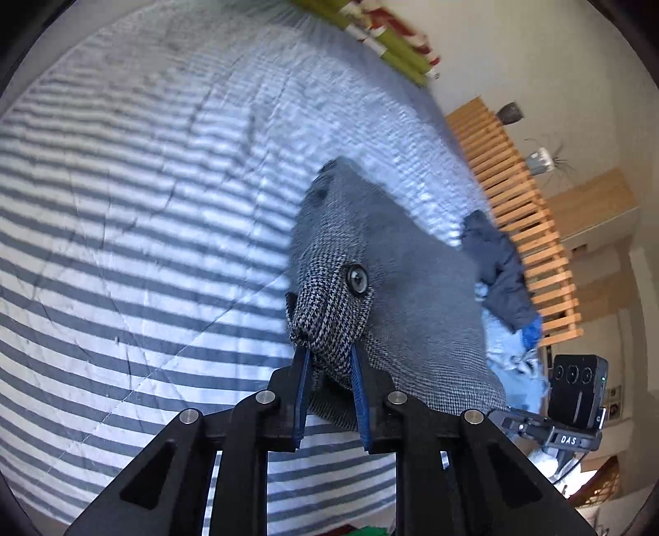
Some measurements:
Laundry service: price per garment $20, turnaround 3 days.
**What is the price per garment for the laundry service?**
$20 per garment

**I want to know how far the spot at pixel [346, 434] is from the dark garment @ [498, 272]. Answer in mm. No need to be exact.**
554 mm

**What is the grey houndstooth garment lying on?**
A blue and white striped bed cover

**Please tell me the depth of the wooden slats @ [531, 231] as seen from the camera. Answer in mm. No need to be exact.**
883 mm

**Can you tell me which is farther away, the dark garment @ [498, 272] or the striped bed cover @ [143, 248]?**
The dark garment

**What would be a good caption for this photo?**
A robot gripper reaches for a folded grey garment on a striped bed cover.

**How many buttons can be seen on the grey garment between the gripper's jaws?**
There is one button visible on the grey garment.

